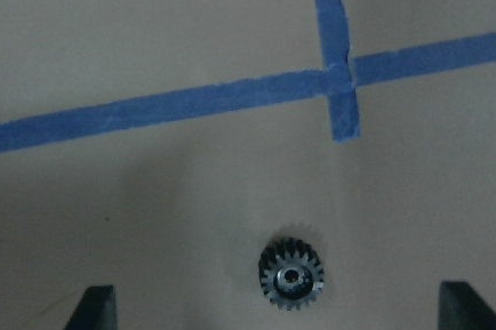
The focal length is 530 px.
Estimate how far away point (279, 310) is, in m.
0.190
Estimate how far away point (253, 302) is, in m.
0.189
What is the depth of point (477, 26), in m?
0.177
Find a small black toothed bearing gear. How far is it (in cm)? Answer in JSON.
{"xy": [289, 265], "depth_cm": 18.1}
